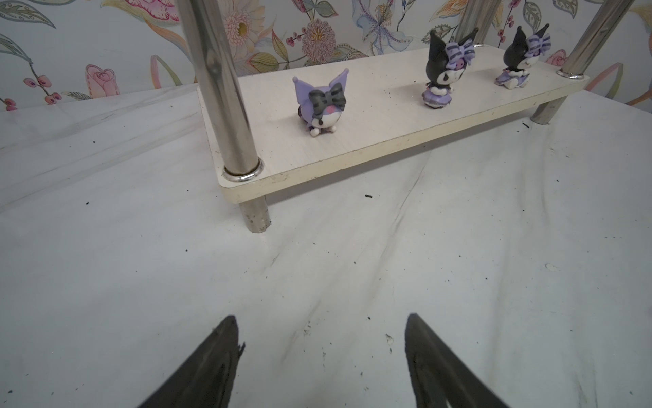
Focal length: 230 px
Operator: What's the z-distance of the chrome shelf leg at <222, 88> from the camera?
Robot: Approximately 5.1 inches.
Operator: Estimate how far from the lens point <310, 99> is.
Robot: Approximately 7.0 inches.
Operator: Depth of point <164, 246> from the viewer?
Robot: Approximately 8.2 inches.
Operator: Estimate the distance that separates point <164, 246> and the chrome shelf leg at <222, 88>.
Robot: Approximately 6.0 inches.
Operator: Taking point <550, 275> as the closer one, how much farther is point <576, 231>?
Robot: Approximately 1.2 inches.
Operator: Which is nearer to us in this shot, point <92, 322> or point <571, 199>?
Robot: Point <92, 322>.
